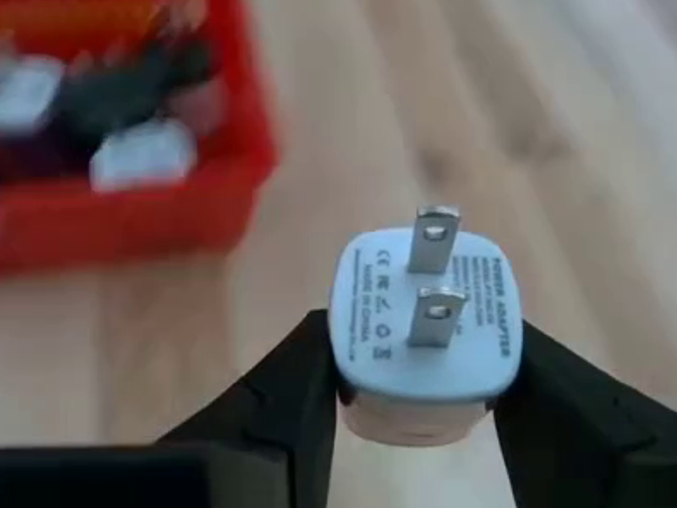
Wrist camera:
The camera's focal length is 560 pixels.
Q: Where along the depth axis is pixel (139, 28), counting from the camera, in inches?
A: Somewhere near 9.1 in.
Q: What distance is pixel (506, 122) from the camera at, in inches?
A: Approximately 10.4 in.
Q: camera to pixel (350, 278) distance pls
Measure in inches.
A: Around 3.6 in.
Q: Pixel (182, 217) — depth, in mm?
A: Around 184 mm.
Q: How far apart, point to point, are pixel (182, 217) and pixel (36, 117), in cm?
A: 6.8 cm
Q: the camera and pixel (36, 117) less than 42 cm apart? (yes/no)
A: yes
